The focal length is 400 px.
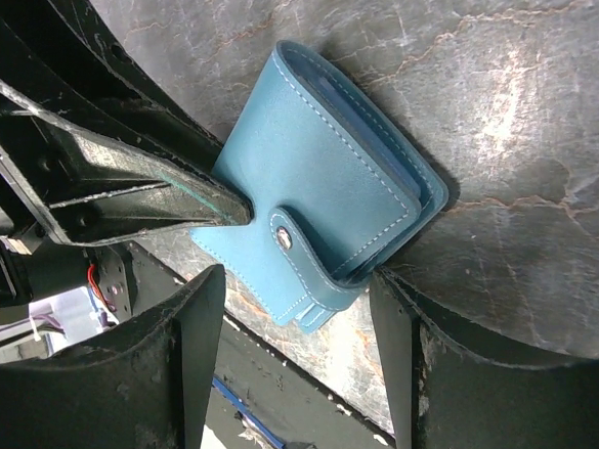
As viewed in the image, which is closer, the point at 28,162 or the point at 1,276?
the point at 28,162

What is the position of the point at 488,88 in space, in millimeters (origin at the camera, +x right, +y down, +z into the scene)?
(52, -37, 109)

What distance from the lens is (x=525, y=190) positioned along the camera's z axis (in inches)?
4.28

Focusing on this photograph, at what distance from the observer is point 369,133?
12.8 centimetres

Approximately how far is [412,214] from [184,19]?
0.159 meters

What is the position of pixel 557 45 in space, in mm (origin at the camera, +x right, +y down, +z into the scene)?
(62, -43, 96)

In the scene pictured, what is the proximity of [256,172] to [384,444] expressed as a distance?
13.0 centimetres

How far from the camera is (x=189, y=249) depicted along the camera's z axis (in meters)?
0.264

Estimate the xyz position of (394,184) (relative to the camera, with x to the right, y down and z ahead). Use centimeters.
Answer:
(2.9, -1.2, 12.1)

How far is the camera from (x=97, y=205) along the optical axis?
17.7 centimetres

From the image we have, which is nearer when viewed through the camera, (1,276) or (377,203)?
(377,203)

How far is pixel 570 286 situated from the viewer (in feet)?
0.349

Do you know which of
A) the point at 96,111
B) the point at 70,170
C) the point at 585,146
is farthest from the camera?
the point at 70,170

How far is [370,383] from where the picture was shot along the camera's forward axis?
17.2 centimetres

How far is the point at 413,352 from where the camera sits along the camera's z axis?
0.095 meters

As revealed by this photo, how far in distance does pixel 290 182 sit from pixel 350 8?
0.203 feet

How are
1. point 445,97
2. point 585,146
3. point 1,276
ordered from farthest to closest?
point 1,276 → point 445,97 → point 585,146

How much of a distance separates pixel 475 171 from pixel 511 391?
0.260 ft

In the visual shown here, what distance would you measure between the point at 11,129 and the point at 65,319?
22.83 inches

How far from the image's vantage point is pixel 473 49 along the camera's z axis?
10.9cm

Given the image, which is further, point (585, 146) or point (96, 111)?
point (96, 111)

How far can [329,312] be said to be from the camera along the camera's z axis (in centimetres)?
16.4

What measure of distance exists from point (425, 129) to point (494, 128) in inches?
0.83
